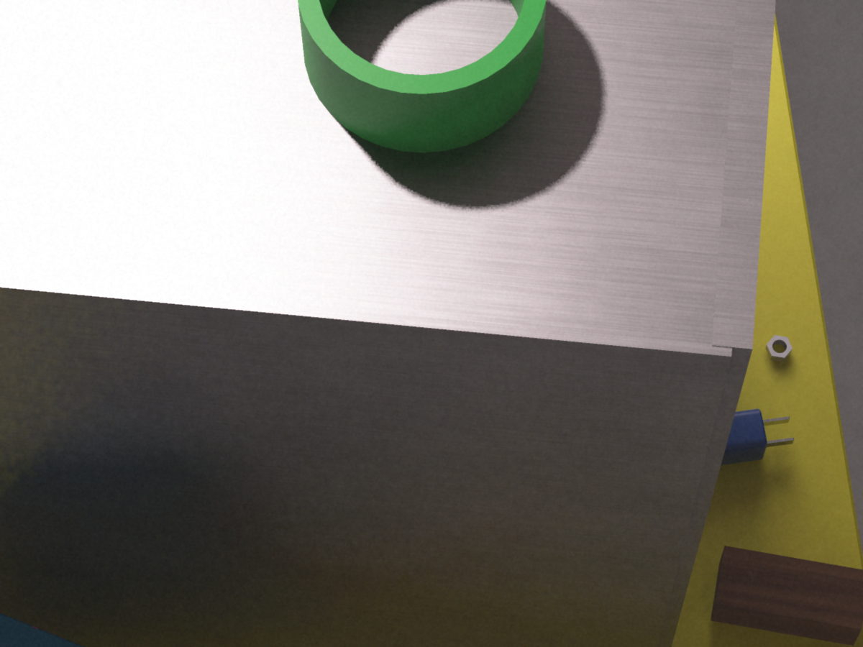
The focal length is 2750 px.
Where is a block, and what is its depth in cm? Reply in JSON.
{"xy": [789, 596], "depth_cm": 148.6}
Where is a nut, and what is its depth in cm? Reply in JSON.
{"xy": [781, 341], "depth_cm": 157.2}
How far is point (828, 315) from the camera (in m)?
2.322
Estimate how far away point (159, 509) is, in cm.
123.3
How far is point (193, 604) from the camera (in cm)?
137.1
